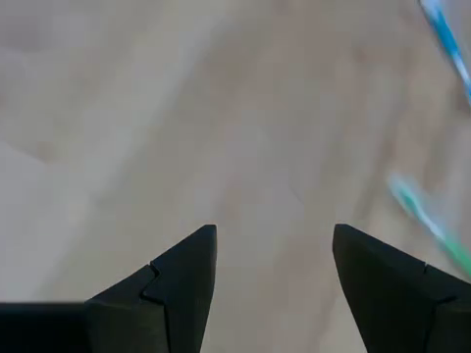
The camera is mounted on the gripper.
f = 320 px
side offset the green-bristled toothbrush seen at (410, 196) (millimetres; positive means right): 142
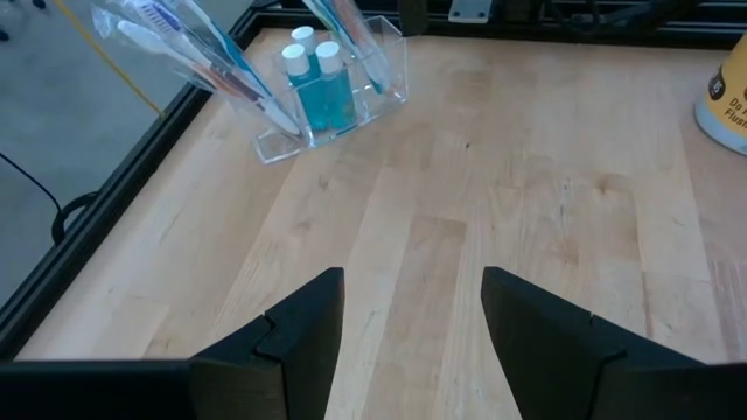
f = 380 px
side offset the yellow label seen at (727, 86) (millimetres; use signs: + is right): 300
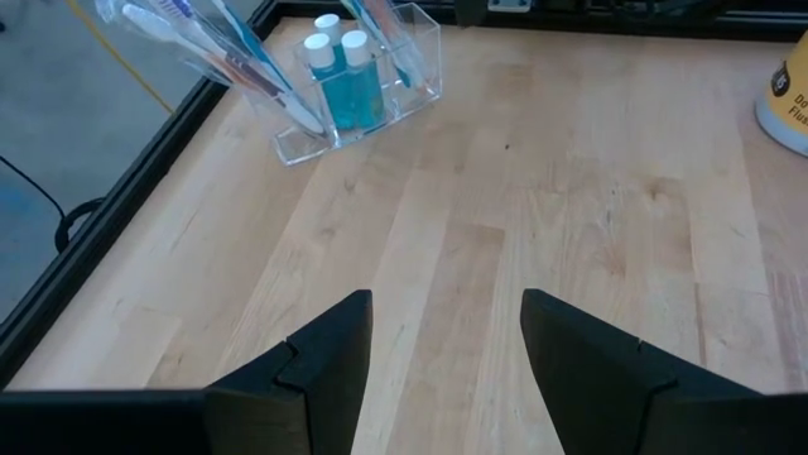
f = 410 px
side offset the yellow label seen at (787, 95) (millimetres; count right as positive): 301
